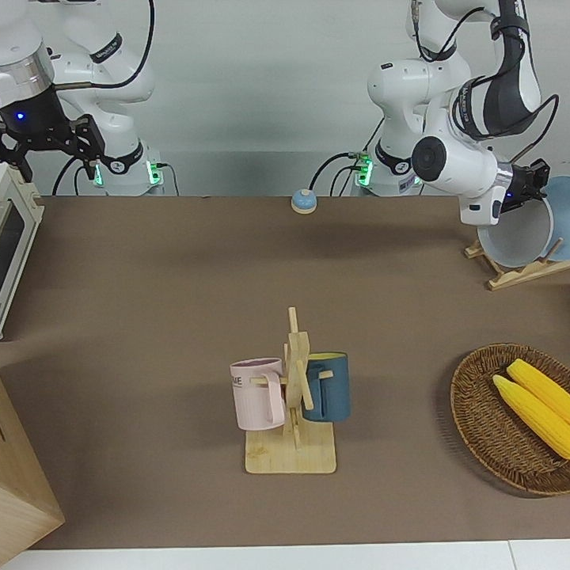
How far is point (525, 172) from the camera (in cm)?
89.7
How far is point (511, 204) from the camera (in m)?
0.973
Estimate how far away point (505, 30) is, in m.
0.744
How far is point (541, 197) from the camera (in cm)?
98.7
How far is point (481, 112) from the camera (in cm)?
75.5
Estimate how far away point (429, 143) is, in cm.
78.9
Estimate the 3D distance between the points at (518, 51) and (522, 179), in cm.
23.6
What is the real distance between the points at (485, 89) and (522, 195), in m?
0.284
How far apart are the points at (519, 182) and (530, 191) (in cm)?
7.8
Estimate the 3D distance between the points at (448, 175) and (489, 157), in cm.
10.6
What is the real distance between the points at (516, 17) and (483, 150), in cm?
20.2
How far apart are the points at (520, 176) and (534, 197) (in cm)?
12.0
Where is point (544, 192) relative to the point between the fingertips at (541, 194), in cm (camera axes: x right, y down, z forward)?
-0.4, 0.0, -1.6
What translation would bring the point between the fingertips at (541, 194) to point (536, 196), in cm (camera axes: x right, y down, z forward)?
-2.3, 0.9, -2.1
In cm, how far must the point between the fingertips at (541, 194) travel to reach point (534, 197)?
3.4
